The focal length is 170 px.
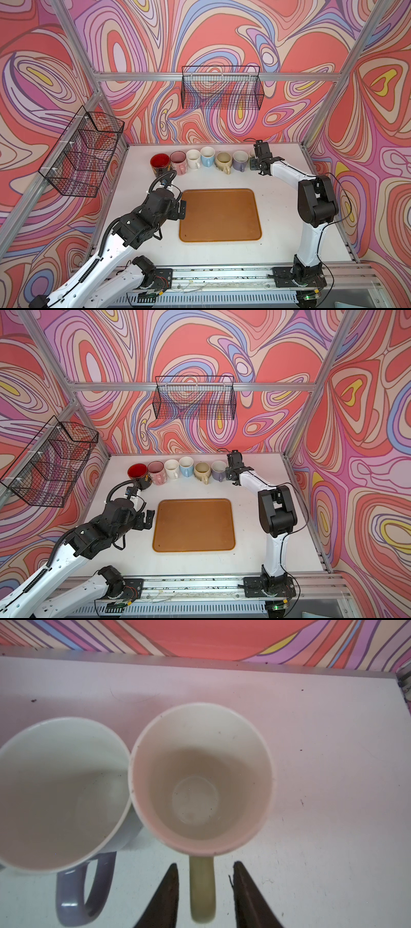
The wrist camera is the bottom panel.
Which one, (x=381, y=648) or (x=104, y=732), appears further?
(x=381, y=648)

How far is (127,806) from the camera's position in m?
0.10

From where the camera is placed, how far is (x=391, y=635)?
25.2cm

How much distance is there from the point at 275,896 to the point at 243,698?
22.2cm

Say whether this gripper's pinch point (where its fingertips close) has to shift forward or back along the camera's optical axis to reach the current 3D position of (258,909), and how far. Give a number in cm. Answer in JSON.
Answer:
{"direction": "back", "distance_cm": 3.2}

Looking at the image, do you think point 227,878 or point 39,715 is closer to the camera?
point 227,878

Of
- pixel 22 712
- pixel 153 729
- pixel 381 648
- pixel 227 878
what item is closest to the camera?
pixel 153 729

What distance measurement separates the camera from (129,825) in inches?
4.51

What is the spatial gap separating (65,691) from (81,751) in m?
0.13

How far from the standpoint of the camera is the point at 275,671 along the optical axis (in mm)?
269

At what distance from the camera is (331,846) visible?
19.5 cm

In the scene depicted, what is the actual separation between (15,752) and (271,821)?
8.86 inches

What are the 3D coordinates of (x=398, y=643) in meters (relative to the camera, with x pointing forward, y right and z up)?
(0.262, 0.294, 0.184)

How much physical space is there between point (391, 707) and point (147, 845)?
38.9 cm

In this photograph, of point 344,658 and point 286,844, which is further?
point 344,658

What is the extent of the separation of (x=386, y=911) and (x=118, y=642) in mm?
443

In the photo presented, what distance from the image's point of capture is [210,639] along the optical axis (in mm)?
249

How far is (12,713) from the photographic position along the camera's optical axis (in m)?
0.20

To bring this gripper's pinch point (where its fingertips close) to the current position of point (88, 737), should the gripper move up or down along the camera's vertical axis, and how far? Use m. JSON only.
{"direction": "up", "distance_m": 0.076}

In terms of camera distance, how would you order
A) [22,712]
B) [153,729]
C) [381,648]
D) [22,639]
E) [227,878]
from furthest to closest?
[381,648] → [22,639] → [22,712] → [227,878] → [153,729]

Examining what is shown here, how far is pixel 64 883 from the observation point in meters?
0.10

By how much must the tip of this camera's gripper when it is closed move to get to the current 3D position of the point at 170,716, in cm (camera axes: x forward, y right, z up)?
(1.2, -2.2, 8.4)

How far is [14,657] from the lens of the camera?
0.741 feet

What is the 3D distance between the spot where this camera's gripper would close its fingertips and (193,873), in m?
0.009

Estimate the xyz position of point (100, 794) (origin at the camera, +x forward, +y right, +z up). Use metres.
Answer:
(0.185, -0.113, -0.020)

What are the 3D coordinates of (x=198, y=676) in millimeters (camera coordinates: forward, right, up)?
(239, -11, 126)

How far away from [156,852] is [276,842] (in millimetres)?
129
